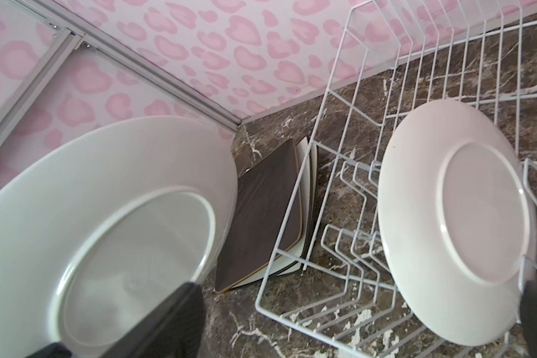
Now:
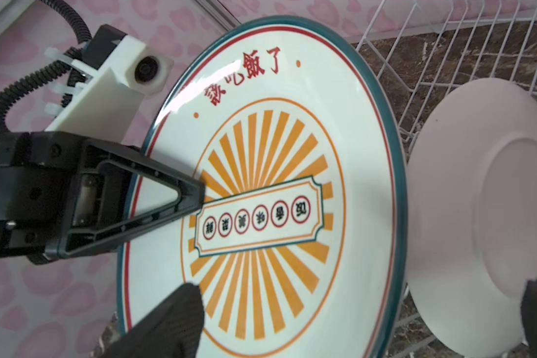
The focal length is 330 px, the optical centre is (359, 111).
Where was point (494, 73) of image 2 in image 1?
[445, 92]
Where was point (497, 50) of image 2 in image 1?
[444, 72]
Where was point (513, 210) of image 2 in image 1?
[475, 206]
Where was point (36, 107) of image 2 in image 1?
hidden
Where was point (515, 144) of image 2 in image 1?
[464, 151]
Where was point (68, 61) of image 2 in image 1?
moved
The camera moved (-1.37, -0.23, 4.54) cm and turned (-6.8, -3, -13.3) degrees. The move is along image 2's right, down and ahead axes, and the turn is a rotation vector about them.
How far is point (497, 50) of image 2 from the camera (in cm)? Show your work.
Same point in image 1: (444, 72)
Lens distortion: small
Corrected for the turn = (444, 72) rotated by (6.8, 3, 13.3) degrees = (476, 55)
Disparity in x = 476 − 497 = -21 px
Pixels from centre = 476 − 359 = 117 px
Depth = (focal length × move right − pixels from centre × move ahead) ÷ disparity = (330 × (-1.37) − 117 × 4.54) ÷ (-21) = (-452.1 − 531.18) ÷ (-21) = -983.28 ÷ (-21) = 46.8 cm
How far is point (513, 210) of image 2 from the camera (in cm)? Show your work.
Same point in image 1: (475, 206)
Lens distortion: small, but non-square pixels can throw off triangulation
Estimated depth ≈ 23.6 cm
